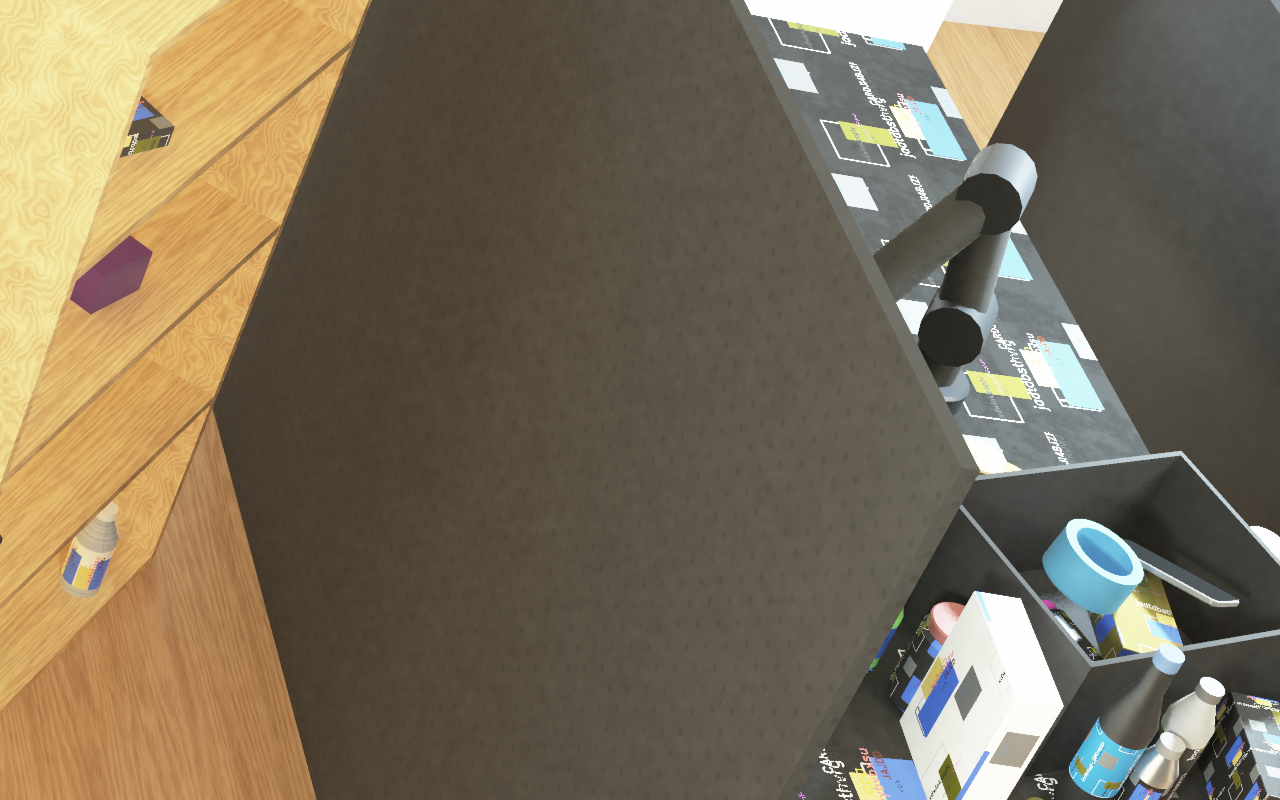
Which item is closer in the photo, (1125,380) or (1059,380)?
(1059,380)

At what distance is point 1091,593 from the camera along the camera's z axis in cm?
381.9

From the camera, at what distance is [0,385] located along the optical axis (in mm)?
3805

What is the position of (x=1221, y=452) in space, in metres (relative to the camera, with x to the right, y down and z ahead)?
(0.778, 0.070, 4.587)

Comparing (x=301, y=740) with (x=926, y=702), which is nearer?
(x=926, y=702)

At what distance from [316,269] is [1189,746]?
159.5 cm

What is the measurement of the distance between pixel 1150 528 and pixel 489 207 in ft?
2.965

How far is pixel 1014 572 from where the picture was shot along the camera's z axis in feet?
12.316

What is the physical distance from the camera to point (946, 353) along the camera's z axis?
4209 mm

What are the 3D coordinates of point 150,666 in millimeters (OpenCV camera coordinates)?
(-663, 361, 4641)

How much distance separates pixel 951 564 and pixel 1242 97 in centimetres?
110.7

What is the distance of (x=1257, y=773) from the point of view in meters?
3.771

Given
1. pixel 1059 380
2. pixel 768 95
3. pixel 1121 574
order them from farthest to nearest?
pixel 1059 380, pixel 1121 574, pixel 768 95

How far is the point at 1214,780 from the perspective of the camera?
3.857 metres

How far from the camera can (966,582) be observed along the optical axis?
381.2 cm

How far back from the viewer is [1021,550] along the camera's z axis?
403.0 cm

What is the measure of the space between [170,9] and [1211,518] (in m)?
1.362
